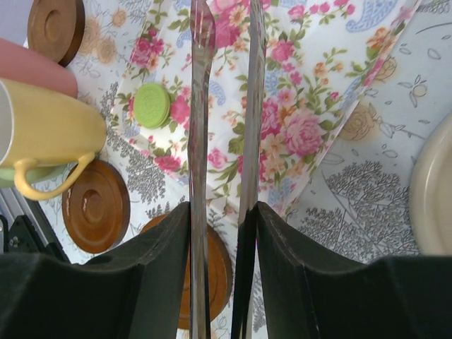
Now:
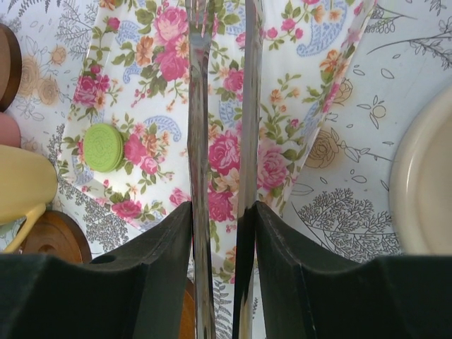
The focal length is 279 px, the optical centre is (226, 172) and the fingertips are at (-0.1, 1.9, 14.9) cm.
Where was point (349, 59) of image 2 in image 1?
[397, 36]
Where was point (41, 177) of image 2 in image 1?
[91, 129]
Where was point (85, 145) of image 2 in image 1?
[136, 102]
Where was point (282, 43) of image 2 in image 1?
[332, 18]
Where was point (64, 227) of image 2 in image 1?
[109, 174]
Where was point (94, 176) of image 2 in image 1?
[140, 131]
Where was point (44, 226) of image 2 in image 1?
[91, 172]
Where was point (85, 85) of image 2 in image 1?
[141, 46]
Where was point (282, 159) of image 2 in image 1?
[318, 128]
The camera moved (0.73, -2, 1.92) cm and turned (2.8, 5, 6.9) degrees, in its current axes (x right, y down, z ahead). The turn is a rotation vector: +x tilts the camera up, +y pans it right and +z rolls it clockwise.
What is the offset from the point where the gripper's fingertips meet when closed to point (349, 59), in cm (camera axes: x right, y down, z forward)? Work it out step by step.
Match in image 1: (397, 36)
Lens distortion: small
With the camera's turn undone = (397, 36) rotated by (-2.8, -5, -6.9) degrees = (346, 41)
Shift in y = 41 − 59 = -18 px
Pixels from centre = 41 − 172 = -131 px
Depth = (focal length × move down − pixels from centre × move ahead) ÷ shift = (279 × (-2) − (-131) × 1.92) ÷ (-18) = (-558 − (-251.52)) ÷ (-18) = -306.48 ÷ (-18) = 17.0 cm
Right of the camera ≈ 7.6 cm
Down from the camera ≈ -7.0 cm
From the fingertips = (right, down, depth) − fingertips = (7.6, -7.0, 17.0) − (-0.1, 1.9, 14.9) = (7.7, -8.9, 2.1) cm
Would the fingertips close on that exact spot? no
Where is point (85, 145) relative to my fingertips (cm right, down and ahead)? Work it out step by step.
Match in image 1: (136, 102)
Lens distortion: small
With the camera's turn undone = (136, 102) rotated by (-2.8, -5, -6.9) degrees = (102, 127)
Shift in y = 127 − 145 = -18 px
Pixels from centre = 127 − 172 = -45 px
Depth = (focal length × move down − pixels from centre × move ahead) ÷ shift = (279 × (-2) − (-45) × 1.92) ÷ (-18) = (-558 − (-86.4)) ÷ (-18) = -471.6 ÷ (-18) = 26.2 cm
Right of the camera = (x − centre x) × depth ÷ focal length = (85 − 226) × 26.2 ÷ 279 = -13.2 cm
Down from the camera = (y − centre y) × depth ÷ focal length = (145 − 172) × 26.2 ÷ 279 = -2.5 cm
From the fingertips = (right, down, depth) − fingertips = (-13.2, -2.5, 26.2) − (-0.1, 1.9, 14.9) = (-13.1, -4.4, 11.3) cm
Would the fingertips close on that exact spot? no
